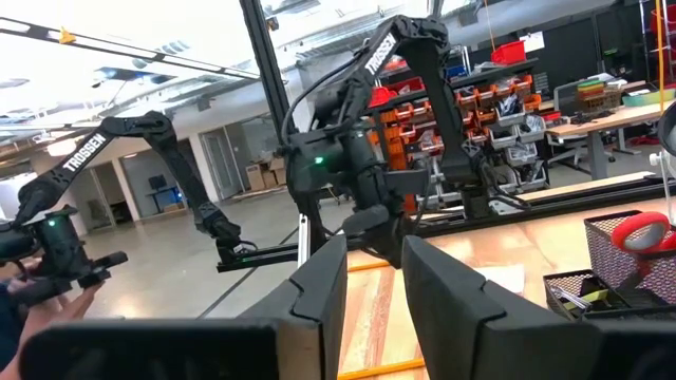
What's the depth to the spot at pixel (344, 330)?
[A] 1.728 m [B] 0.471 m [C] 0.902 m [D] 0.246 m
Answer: [B] 0.471 m
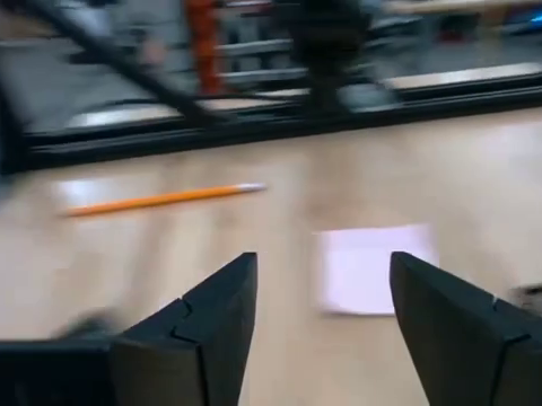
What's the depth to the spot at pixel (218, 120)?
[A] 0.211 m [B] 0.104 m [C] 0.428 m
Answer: [C] 0.428 m
